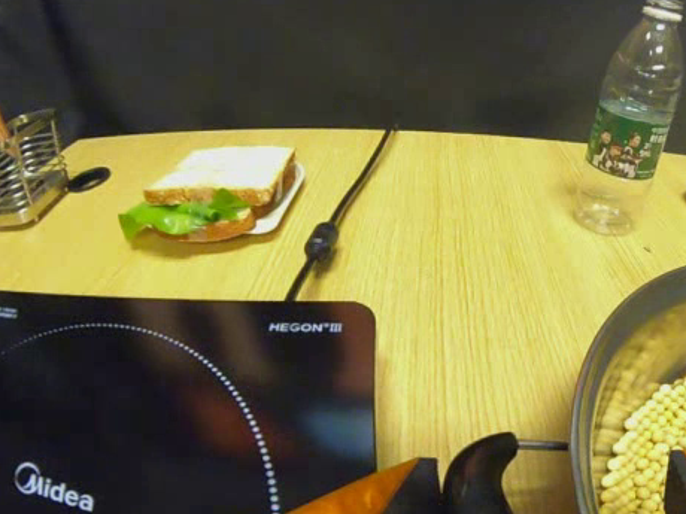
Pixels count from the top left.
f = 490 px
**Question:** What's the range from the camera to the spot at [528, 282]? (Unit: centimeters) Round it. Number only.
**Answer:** 31

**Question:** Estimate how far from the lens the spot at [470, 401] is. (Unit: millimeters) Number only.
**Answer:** 232

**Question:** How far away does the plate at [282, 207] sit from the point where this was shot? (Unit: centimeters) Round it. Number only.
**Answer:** 41

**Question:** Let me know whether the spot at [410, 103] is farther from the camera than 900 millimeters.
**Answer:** No.

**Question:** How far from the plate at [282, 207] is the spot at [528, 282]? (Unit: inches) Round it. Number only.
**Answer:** 9

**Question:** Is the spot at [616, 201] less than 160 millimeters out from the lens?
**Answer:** No.

